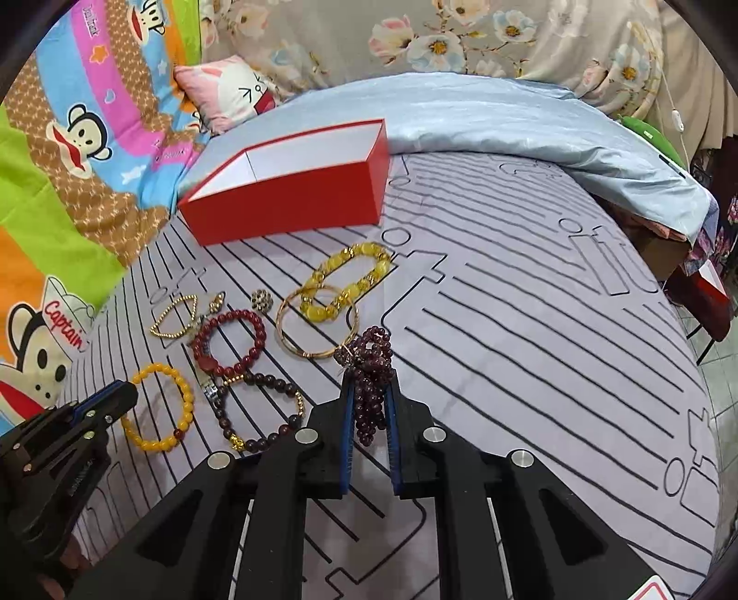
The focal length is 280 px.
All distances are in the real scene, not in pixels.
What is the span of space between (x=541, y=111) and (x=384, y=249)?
2.178ft

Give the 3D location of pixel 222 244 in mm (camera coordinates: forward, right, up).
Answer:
(297, -174, 77)

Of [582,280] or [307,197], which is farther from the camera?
[307,197]

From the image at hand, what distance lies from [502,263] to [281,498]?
21.0 cm

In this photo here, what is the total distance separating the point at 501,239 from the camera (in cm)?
22.3

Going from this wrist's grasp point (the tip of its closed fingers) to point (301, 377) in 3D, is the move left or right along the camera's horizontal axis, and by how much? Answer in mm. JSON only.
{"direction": "left", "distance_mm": 45}

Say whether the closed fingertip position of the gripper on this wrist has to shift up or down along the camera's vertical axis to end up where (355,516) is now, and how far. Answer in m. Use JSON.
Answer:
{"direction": "down", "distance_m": 0.065}

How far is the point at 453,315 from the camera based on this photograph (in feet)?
0.597

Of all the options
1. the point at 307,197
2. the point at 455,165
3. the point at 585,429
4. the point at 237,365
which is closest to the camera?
the point at 585,429

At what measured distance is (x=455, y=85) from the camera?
0.700 meters

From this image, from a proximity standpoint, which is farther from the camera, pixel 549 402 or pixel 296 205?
pixel 296 205

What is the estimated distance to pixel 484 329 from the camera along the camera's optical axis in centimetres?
17.1

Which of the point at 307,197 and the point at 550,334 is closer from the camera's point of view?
the point at 550,334

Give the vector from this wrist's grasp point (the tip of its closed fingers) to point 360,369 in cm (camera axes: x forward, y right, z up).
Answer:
(-1.3, -0.6, 1.2)

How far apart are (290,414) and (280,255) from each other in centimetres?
15.5

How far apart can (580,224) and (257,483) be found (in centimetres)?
32.0

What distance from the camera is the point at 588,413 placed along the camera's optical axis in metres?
0.120

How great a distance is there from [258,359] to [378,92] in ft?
3.029

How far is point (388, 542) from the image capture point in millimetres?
103

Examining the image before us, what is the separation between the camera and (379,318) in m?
0.191

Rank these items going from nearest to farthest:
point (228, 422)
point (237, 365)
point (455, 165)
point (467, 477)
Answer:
1. point (467, 477)
2. point (228, 422)
3. point (237, 365)
4. point (455, 165)

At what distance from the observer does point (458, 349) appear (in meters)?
0.166

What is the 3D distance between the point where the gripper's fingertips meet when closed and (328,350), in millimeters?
61

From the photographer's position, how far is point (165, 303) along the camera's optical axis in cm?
24.5

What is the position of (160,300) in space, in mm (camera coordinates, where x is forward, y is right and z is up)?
(252, -230, 11)

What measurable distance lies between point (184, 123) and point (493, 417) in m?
1.014

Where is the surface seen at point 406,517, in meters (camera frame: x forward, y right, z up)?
(0.111, 0.017, -0.099)
